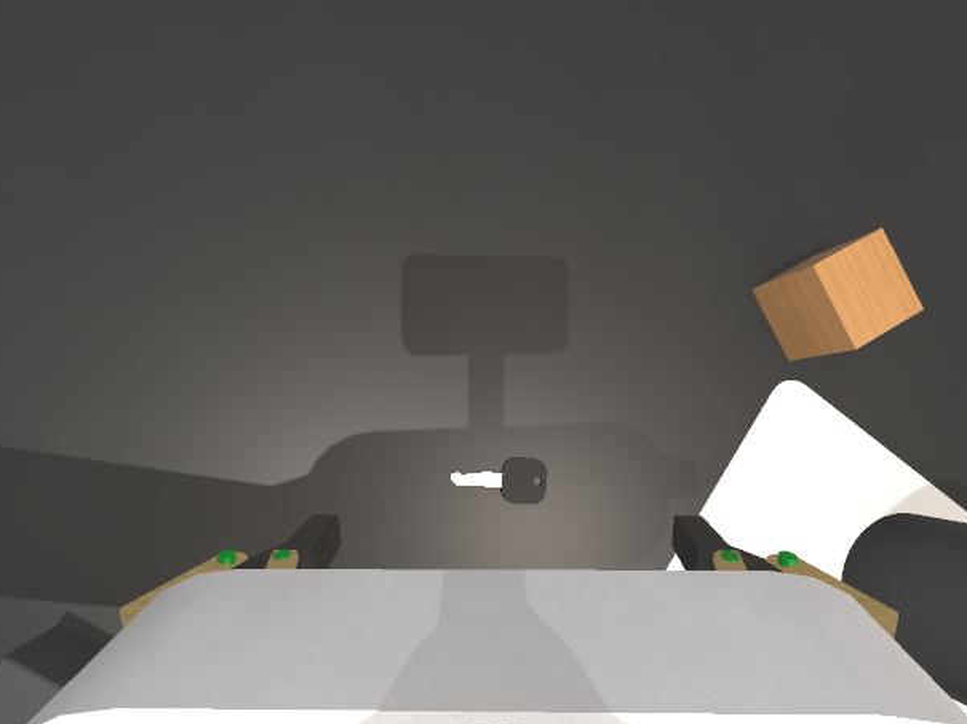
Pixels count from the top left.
How much should the end effector move right or left, up or down, and forward or back to get to the cube at (838,298)?
14.4 centimeters to the right, 6.6 centimeters up, 8.3 centimeters forward

which direction should the robot hand go, and how much, to face the mug straight on
17.9 centimeters to the right, 5.3 centimeters down

How far away from the fingertips is the key?
about 6.7 centimeters

Required end-effector translation to the spot at pixel (934,569)?
18.2 centimeters to the right, 4.6 centimeters down, 5.0 centimeters forward

